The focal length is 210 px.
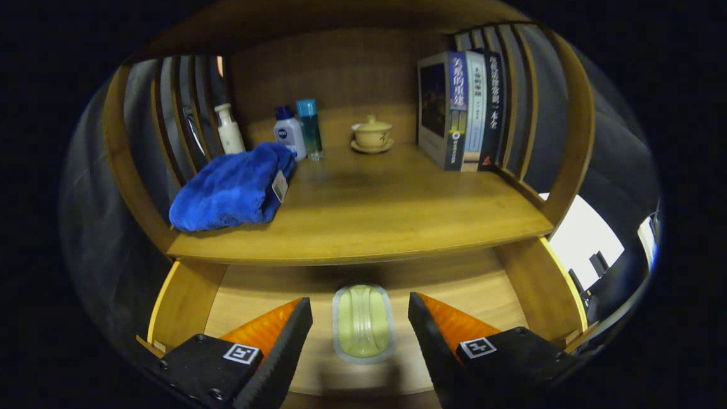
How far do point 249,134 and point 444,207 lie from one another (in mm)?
497

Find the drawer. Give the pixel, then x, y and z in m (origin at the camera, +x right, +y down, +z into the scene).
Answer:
[365, 362], at (0.004, 0.219, 0.182)

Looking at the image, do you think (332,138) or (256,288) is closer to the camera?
(256,288)

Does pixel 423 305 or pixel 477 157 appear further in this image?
pixel 477 157

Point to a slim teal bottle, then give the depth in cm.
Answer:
[310,129], 38.5 cm

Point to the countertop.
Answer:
(378, 216)

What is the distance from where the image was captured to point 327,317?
9.67 inches

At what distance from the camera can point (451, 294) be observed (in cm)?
26.1

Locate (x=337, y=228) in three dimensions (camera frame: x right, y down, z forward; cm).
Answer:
(-3.0, 3.1, 23.3)

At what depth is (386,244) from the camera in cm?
20.6

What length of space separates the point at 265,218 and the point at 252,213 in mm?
23

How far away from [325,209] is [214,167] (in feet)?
0.72

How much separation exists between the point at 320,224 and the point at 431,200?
14.9 cm

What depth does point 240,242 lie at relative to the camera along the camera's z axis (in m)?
0.22

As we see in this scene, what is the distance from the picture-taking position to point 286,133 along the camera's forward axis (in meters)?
0.39

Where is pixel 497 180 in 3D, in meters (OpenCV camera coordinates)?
(0.234, -0.053, 0.309)

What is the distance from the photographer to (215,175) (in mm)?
262

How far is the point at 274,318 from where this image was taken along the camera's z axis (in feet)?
0.33

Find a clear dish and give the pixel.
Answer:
(364, 324)

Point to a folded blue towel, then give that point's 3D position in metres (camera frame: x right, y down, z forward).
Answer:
(232,190), at (-0.160, -0.022, 0.219)

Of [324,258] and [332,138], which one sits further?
[332,138]

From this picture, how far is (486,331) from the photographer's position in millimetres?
72

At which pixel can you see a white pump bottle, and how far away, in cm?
[229,130], 34.2 cm
